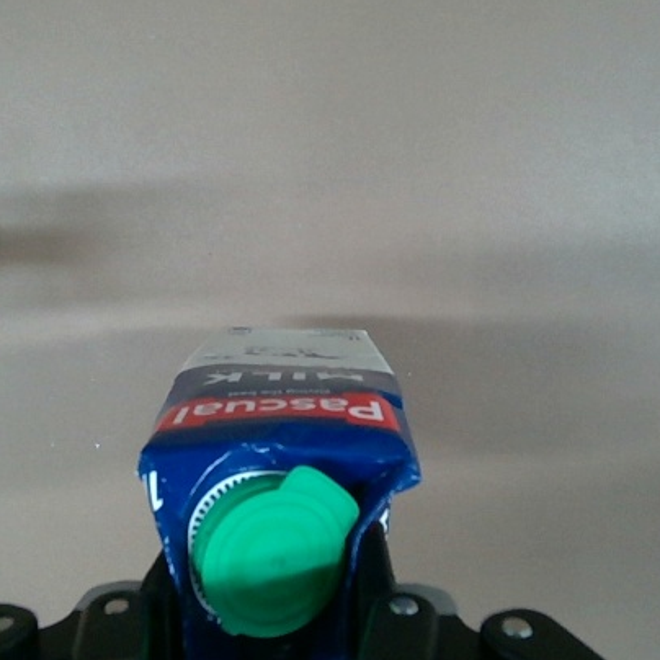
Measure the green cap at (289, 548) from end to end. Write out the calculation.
Physical size ~ 3.1 cm
Opposite edges: (200, 580), (351, 527)
Size in pixels = sqrt((351 - 200)**2 + (580 - 527)**2) = 160 px
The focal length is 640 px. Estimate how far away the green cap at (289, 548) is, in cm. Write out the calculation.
Distance = focal length * physical size / size in pixels = 640 * 3.1 / 160 = 12.4 cm
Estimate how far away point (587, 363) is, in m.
0.43
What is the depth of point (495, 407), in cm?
42.9
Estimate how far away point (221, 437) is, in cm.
12.9
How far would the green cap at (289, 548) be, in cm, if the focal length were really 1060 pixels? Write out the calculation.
Distance = focal length * physical size / size in pixels = 1060 * 3.1 / 160 = 20.5 cm
